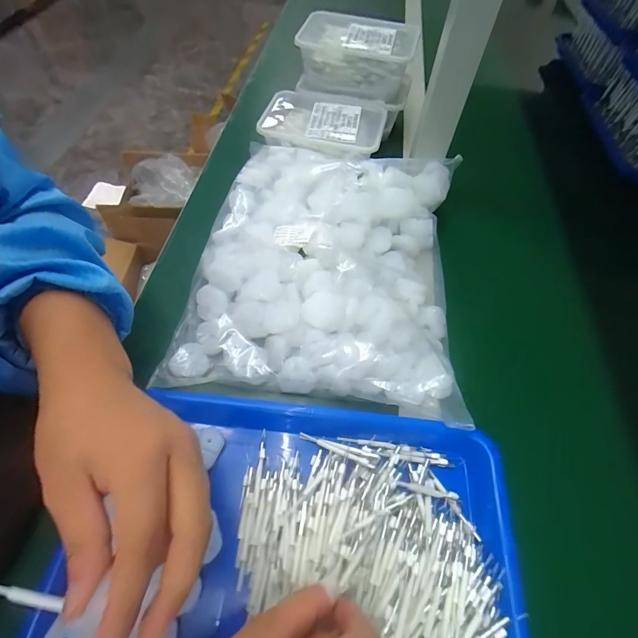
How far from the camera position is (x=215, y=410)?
12.43 inches

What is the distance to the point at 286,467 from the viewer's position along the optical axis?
11.95 inches

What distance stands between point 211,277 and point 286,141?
9.36 inches

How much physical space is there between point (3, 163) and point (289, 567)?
1.220ft

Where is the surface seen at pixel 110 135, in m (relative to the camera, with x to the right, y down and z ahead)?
(-0.988, -0.867, 1.655)

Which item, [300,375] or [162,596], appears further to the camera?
[300,375]

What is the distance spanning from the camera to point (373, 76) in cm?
50.6

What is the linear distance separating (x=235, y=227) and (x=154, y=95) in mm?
1592

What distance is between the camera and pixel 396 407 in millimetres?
335

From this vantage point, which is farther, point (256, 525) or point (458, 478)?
point (458, 478)

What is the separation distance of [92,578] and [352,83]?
0.614 meters

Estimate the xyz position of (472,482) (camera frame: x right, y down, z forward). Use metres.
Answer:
(0.135, 0.143, 0.306)

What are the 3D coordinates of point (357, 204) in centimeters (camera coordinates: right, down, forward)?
(4.7, -13.7, 41.8)

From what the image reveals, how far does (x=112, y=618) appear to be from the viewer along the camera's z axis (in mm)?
162

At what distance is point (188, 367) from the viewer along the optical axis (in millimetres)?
342

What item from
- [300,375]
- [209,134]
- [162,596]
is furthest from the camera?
[209,134]

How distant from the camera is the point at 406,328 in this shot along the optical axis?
0.349m

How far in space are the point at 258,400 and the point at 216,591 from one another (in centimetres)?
14.4

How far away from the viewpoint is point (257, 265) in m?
0.362

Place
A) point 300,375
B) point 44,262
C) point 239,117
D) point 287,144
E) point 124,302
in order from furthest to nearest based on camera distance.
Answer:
1. point 239,117
2. point 287,144
3. point 300,375
4. point 124,302
5. point 44,262

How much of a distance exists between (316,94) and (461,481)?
0.553 metres

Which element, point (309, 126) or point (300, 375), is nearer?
point (300, 375)

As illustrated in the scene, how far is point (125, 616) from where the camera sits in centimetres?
16.2
